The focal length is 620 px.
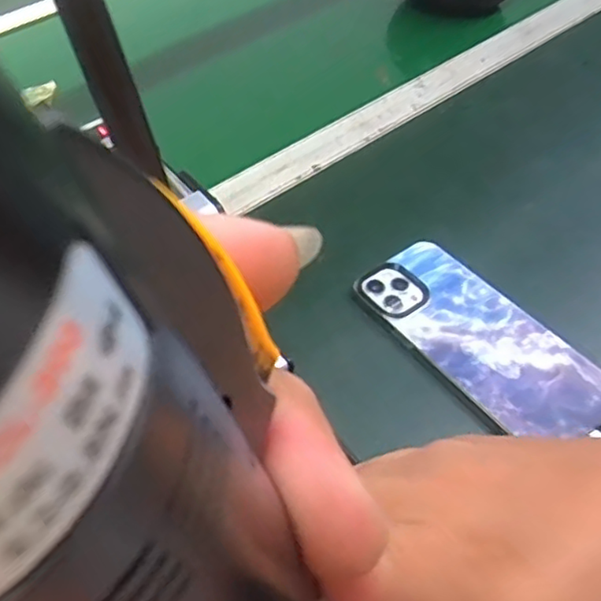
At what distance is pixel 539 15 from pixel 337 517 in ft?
2.41

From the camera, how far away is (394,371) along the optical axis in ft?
1.38

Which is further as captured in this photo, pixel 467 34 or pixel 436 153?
pixel 467 34

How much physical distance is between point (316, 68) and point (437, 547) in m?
0.79

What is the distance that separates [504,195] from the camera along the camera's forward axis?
1.779ft

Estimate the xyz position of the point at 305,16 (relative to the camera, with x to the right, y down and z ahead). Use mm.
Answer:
(4, -393, 828)

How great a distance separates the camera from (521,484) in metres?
0.20

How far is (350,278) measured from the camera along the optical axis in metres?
0.48

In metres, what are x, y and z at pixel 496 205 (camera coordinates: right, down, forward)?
(0.153, -0.081, 0.536)

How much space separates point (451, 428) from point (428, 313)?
8.2 centimetres

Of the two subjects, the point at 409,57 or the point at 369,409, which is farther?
the point at 409,57

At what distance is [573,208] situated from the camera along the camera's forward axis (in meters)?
0.54

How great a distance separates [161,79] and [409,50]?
386 mm

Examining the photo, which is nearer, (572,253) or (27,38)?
(572,253)

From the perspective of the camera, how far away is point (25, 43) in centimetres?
92.9

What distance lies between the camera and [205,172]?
1.00 metres

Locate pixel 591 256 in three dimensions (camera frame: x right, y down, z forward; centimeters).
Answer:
(20.9, -3.7, 50.9)

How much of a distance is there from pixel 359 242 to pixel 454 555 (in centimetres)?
35.4

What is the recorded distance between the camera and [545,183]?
551 mm

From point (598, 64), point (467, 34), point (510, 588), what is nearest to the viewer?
point (510, 588)

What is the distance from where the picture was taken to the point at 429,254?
482mm

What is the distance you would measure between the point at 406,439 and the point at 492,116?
0.35 metres

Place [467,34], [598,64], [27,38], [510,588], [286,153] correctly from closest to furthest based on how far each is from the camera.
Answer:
[510,588] < [286,153] < [598,64] < [467,34] < [27,38]
